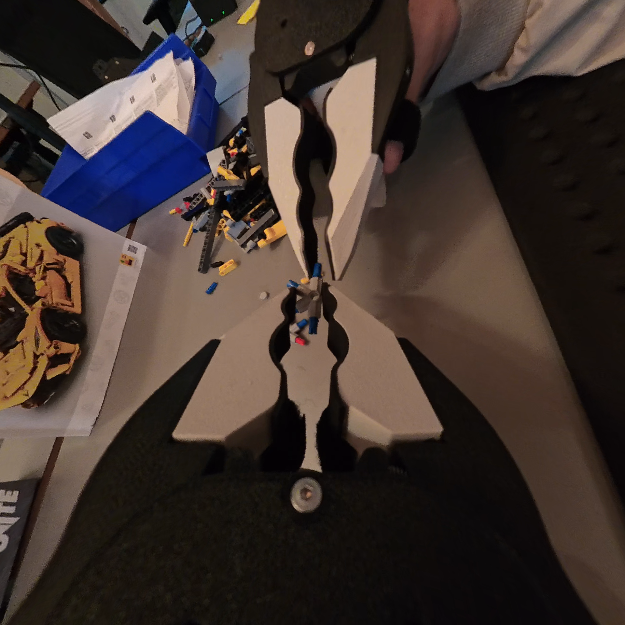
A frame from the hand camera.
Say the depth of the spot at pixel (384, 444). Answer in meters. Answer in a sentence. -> From the lens, the spot at pixel (384, 444) is about 0.064 m away.
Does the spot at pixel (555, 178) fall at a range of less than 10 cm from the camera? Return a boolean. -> False
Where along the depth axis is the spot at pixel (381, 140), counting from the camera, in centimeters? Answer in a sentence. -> Looking through the camera, the spot at pixel (381, 140) is about 12.4 cm away.
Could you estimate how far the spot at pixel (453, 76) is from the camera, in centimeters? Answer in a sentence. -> The camera sees the spot at pixel (453, 76) at a depth of 18.2 cm.
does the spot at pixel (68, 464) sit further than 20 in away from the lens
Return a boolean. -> False
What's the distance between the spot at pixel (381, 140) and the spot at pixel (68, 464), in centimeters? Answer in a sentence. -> The distance from the spot at pixel (381, 140) to the spot at pixel (68, 464) is 44.5 cm.
